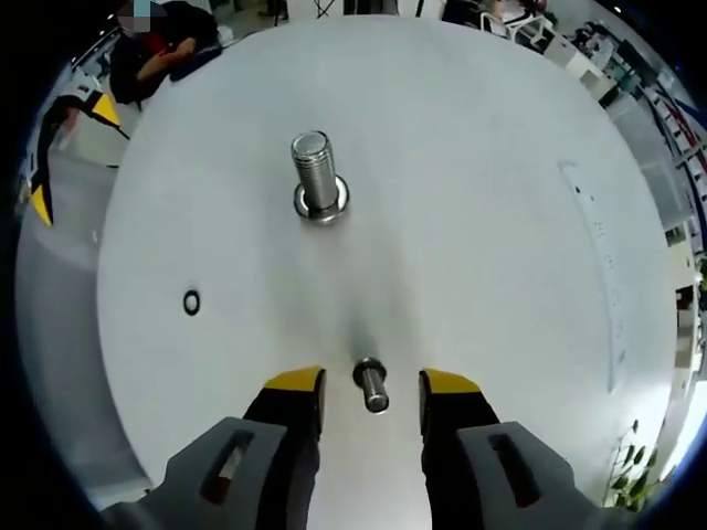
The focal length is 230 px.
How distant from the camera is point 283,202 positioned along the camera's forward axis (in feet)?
0.527

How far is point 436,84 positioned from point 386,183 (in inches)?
6.70

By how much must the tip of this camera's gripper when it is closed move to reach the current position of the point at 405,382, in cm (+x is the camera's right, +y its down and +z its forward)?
(2.4, 1.1, 1.3)

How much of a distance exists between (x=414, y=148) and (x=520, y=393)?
22.0 centimetres

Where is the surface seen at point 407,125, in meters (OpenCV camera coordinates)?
(0.041, -0.131, 0.180)

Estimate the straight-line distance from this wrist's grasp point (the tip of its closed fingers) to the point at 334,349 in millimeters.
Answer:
29

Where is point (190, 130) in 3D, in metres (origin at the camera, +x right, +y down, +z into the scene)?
(-0.197, -0.160, 0.179)

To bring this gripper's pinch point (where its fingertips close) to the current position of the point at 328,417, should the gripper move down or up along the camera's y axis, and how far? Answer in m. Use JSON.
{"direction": "down", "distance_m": 0.036}

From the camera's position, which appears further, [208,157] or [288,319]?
[208,157]

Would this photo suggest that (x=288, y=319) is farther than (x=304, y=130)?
No

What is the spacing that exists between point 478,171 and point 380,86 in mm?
138

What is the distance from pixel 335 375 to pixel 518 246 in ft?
0.556

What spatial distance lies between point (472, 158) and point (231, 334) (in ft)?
0.787

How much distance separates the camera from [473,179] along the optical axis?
0.559 feet

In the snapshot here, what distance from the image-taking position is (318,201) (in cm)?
13.1

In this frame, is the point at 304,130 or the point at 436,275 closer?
the point at 436,275

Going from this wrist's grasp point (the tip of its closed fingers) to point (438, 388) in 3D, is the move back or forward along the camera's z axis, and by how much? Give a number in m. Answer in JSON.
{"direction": "back", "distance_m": 0.042}

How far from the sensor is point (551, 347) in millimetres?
143

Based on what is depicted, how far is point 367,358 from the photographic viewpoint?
14.1 cm

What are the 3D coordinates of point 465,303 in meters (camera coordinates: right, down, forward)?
(0.071, 0.023, 0.150)

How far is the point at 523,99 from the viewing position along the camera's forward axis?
210 mm

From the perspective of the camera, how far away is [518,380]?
13.8cm

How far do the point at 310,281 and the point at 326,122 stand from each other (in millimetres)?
142

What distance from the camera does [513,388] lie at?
0.137 m

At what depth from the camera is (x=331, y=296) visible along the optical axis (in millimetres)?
148
